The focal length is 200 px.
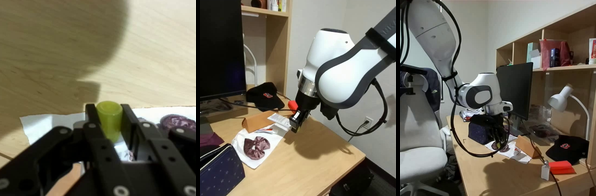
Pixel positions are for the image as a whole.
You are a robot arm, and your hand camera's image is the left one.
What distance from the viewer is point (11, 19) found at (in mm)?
203

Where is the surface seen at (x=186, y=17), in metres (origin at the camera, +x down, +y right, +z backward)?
(-0.083, 0.090, -0.219)

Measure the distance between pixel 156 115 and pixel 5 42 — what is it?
217mm

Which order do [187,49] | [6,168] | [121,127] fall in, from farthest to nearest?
[187,49] → [121,127] → [6,168]

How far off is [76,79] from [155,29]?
103 mm

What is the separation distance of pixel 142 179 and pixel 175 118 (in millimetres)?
211

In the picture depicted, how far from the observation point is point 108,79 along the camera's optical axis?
0.253m

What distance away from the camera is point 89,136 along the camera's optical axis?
11.6 cm

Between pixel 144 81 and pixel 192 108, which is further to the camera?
pixel 192 108

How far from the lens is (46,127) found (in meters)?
0.289

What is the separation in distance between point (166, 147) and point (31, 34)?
180 mm

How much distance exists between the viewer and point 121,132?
0.169m

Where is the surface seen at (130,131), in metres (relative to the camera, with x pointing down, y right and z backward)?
(0.024, 0.022, -0.143)

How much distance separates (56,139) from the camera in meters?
0.109

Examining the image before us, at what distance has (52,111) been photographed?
10.76 inches

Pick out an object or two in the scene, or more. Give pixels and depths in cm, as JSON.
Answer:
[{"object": "small yellow-green cylinder", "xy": [111, 121], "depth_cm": 15.8}]

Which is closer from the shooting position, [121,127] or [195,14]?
[121,127]

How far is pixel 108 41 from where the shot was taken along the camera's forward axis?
226 millimetres
